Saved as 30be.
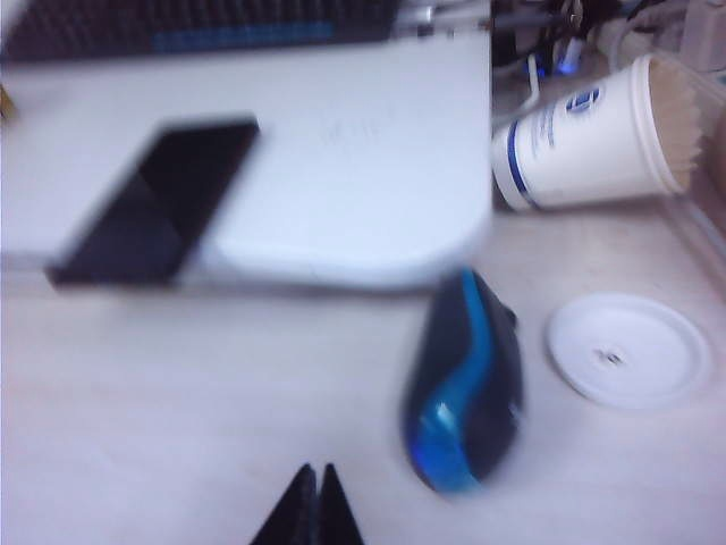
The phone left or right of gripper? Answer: left
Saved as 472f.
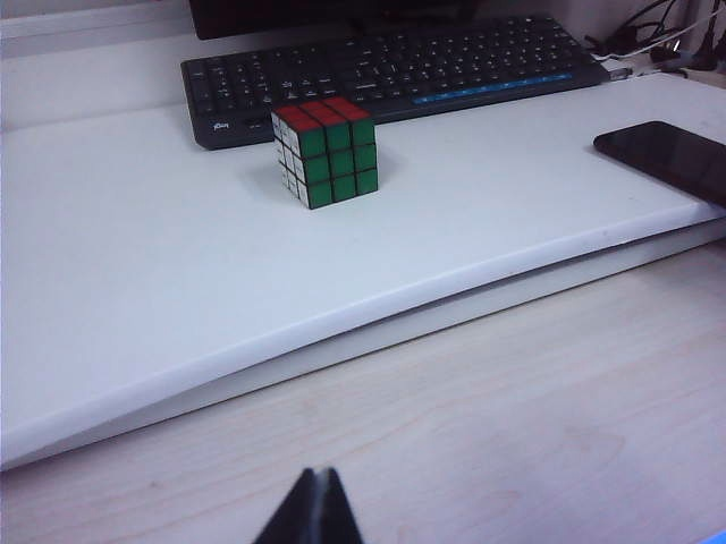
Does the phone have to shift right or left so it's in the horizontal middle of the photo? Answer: left
